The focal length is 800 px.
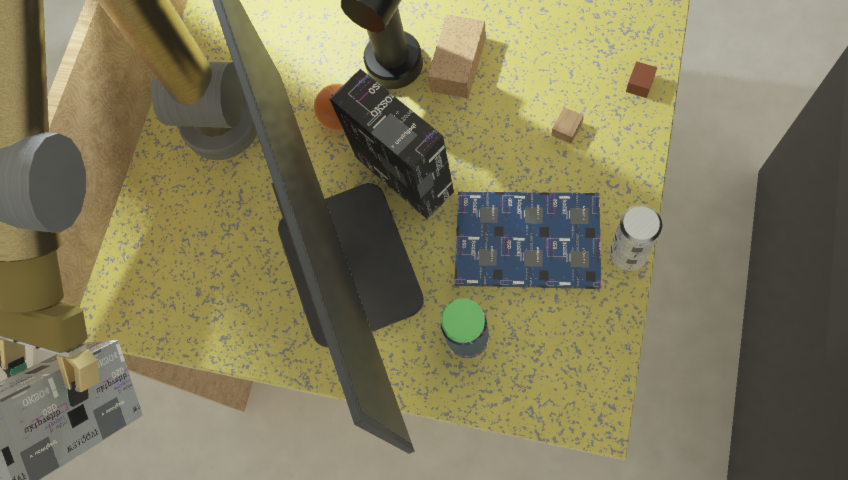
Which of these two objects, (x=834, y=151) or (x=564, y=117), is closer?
(x=564, y=117)

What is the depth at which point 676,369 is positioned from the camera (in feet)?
6.268

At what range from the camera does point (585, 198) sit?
1.173 meters

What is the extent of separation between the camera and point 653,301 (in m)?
1.968

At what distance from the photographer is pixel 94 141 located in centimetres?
118.4

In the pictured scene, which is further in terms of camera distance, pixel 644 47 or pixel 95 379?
pixel 644 47

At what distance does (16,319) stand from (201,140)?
50.0cm

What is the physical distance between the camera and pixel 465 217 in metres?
1.184

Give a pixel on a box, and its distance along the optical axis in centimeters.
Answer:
(394, 143), 103.4 centimeters

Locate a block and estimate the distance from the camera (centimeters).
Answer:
[567, 125], 120.2 centimeters

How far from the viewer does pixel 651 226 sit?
1.024 meters

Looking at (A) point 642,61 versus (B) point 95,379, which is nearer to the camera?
(B) point 95,379

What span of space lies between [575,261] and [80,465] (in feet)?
4.799

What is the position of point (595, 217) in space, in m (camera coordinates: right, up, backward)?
(0.248, 0.033, -1.162)

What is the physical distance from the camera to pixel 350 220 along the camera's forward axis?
3.956 ft

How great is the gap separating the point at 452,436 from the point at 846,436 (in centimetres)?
94.1

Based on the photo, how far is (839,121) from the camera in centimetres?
146.3

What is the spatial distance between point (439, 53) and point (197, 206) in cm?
44.4

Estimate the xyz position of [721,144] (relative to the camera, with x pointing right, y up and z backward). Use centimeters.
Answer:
(76.9, 24.7, -207.8)
